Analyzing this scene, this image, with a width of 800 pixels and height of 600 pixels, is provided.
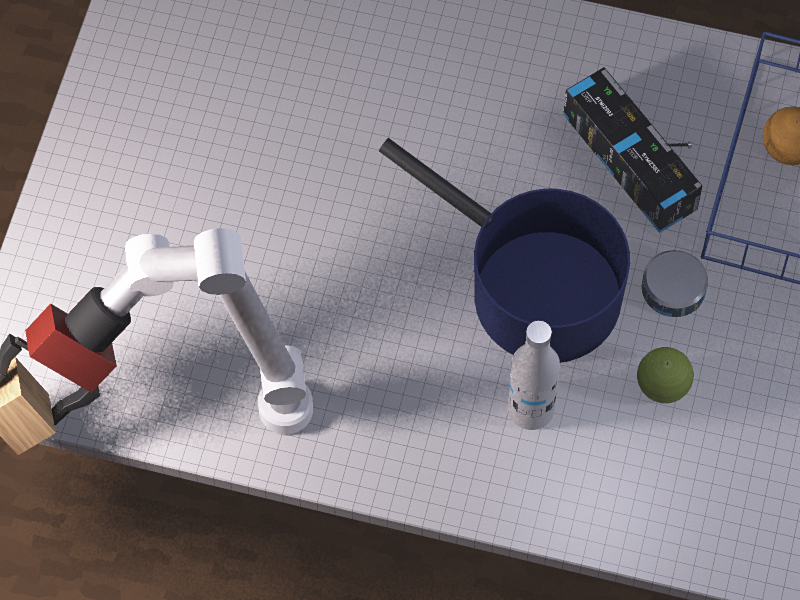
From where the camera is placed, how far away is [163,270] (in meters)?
3.111

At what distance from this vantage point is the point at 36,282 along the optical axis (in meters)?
3.491

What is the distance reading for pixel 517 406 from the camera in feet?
10.982

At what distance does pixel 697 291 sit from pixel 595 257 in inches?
5.82

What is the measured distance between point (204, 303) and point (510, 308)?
0.402 meters

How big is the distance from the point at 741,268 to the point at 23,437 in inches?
38.13

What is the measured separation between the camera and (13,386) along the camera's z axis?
127.62 inches

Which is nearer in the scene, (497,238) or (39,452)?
(497,238)

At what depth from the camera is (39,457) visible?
4056mm

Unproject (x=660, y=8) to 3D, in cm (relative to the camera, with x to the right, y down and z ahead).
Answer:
(43.5, -48.6, 440.8)

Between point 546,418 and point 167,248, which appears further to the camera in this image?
point 546,418

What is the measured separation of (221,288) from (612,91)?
768mm

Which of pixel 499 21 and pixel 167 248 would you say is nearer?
pixel 167 248

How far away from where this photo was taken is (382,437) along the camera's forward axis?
133.53 inches

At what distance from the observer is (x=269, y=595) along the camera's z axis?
3.956 m

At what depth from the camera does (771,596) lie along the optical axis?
3.295 meters

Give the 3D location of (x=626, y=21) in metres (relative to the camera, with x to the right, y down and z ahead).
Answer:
(0.314, -0.386, 3.666)
